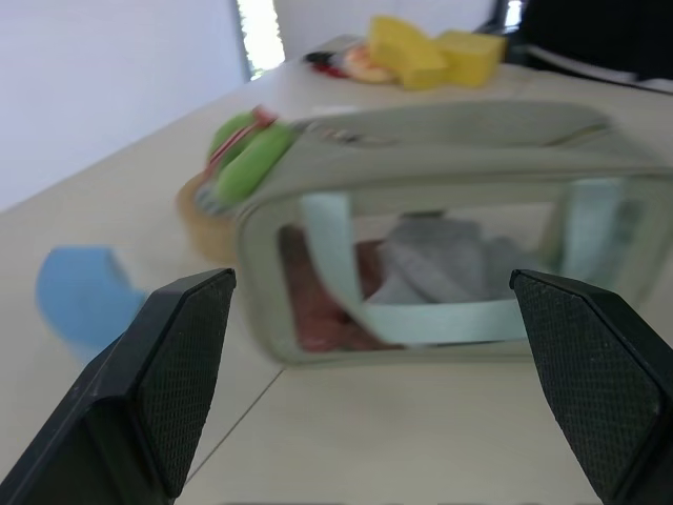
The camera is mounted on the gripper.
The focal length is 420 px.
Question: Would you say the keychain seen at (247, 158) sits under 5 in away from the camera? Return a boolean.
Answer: False

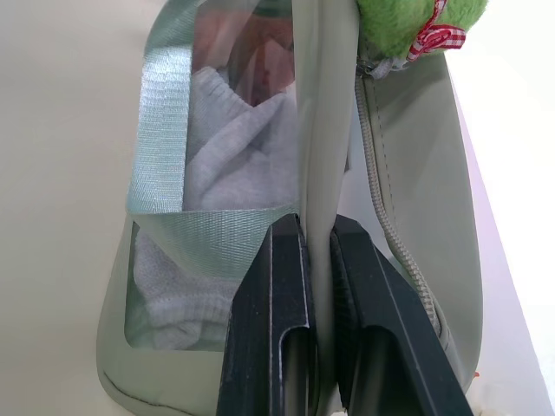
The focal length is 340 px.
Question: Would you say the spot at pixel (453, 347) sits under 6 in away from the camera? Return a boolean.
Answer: True

